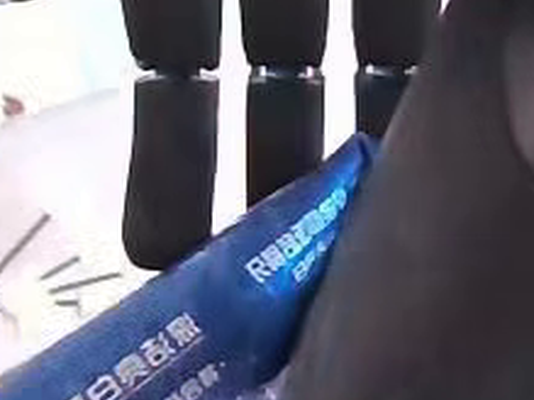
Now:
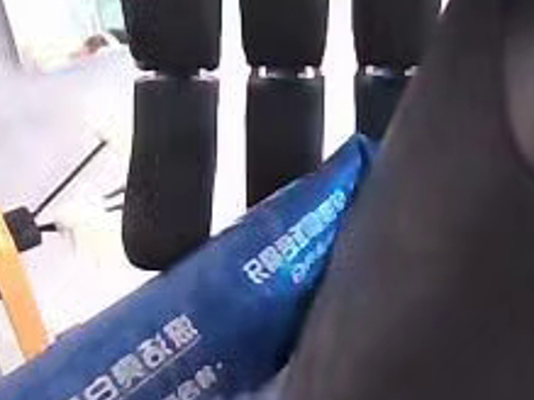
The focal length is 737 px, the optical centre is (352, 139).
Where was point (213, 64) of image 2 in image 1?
on the gripper
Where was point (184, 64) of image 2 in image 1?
on the gripper
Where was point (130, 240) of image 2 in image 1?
on the gripper
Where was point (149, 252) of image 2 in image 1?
on the gripper
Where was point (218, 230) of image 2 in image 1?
on the gripper
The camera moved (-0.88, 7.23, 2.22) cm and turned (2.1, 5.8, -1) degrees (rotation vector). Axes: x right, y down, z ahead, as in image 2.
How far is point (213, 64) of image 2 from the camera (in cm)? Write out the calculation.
Same point in image 1: it moves with the camera, so can't triangulate
Depth ≈ 5.7 cm
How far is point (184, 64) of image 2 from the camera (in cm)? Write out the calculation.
Same point in image 1: it moves with the camera, so can't triangulate
Depth ≈ 5.5 cm
